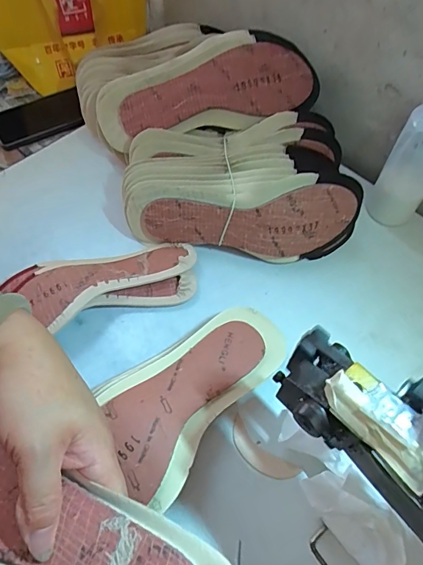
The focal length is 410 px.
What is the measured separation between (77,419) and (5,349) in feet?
0.195

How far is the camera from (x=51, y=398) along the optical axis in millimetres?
236

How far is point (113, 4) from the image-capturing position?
624 millimetres

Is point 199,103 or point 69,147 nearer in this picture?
point 199,103

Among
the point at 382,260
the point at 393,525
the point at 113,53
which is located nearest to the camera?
the point at 393,525

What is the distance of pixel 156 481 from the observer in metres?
0.322

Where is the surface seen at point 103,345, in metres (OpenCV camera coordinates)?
(-0.115, 0.067, 0.443)

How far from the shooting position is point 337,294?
0.468m

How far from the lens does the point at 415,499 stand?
21.3 centimetres

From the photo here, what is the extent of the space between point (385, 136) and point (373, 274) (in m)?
0.184

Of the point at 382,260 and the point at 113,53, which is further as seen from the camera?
the point at 113,53

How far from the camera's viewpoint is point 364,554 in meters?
0.333

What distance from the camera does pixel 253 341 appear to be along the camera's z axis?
40.6 centimetres

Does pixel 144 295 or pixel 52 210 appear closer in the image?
pixel 144 295

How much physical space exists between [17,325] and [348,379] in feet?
0.653

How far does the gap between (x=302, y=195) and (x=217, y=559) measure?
334 mm

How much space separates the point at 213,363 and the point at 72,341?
16.3cm

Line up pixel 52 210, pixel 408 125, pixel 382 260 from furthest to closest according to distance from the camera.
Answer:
1. pixel 52 210
2. pixel 382 260
3. pixel 408 125

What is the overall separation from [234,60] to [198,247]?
0.220 meters

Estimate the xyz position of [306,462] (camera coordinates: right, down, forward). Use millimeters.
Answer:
(86, 163, 377)

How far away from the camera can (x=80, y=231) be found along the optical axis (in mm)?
565

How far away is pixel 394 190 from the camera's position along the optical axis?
19.12 inches

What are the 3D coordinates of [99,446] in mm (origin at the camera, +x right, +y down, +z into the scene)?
(-66, 97, 246)
